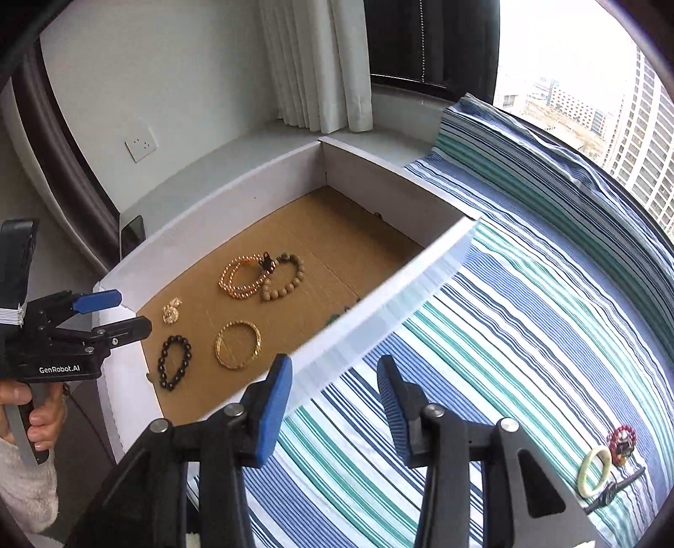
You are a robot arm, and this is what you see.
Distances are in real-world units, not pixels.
- the spot at pixel (519,145) / the spot at pixel (490,252) distance: 10.8 inches
- range the spot at pixel (423,480) to the spot at pixel (458,349): 6.4 inches
- more distant of the spot at pixel (423,480) / the spot at pixel (458,349): The spot at pixel (458,349)
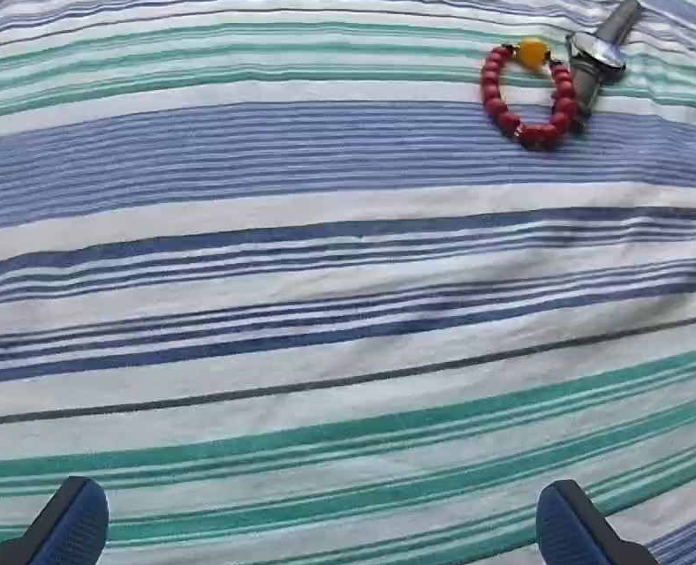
- the spot at pixel (414,82) / the spot at pixel (665,410) distance: 7.3 inches
- range the spot at pixel (153,392) to the spot at pixel (518,36): 11.2 inches
- more distant of the spot at pixel (341,22) / the spot at pixel (153,392): The spot at pixel (341,22)
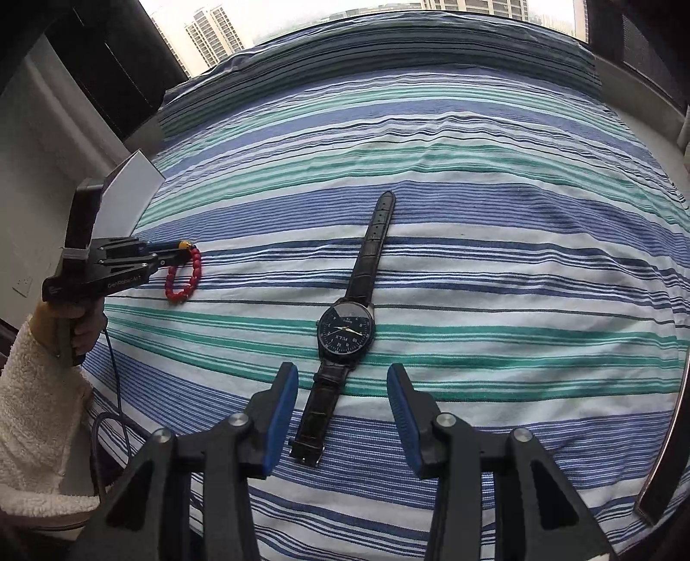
- the spot at pixel (338,414) / the spot at pixel (271,435) distance: 4.2 inches
- range the spot at pixel (259,80) to the spot at pixel (307,380): 28.2 inches
- more distant of the spot at pixel (259,80) / the spot at pixel (253,182): The spot at pixel (259,80)
